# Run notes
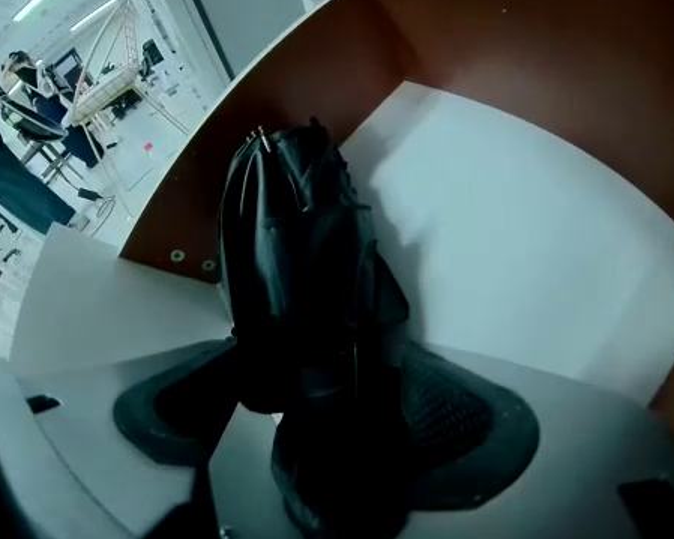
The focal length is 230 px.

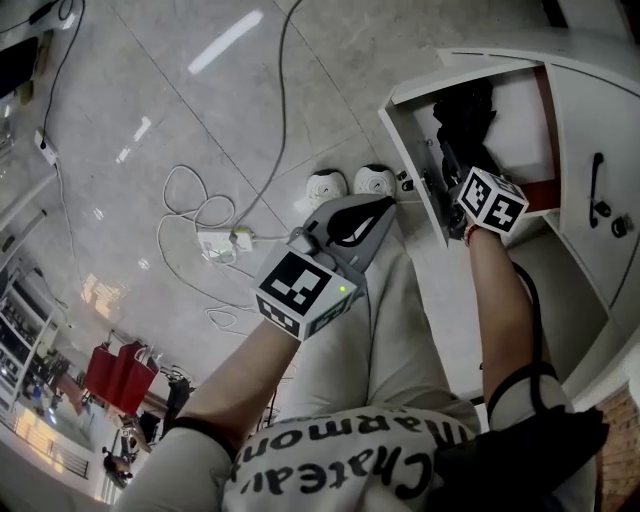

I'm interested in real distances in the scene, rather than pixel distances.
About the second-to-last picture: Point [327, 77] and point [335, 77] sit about 0.006 m from each other.
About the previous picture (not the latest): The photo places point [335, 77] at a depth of 0.129 m.
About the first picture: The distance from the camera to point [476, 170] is 0.127 m.
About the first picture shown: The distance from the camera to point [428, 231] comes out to 0.137 m.
